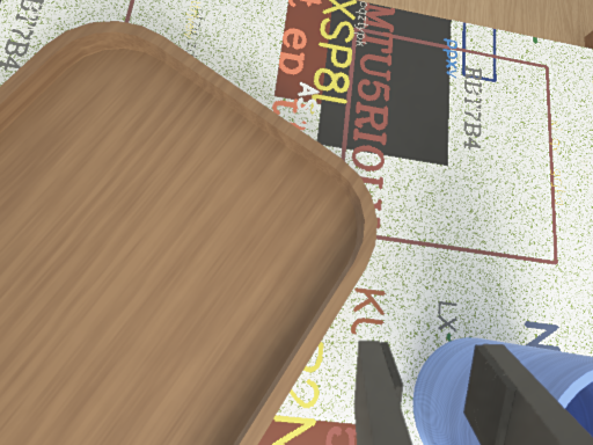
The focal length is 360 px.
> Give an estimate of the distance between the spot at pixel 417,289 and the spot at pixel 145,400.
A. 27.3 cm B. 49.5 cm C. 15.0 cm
C
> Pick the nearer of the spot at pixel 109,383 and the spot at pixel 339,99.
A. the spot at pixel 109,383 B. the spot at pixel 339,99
A
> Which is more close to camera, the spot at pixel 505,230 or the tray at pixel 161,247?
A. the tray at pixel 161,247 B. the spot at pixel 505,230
A
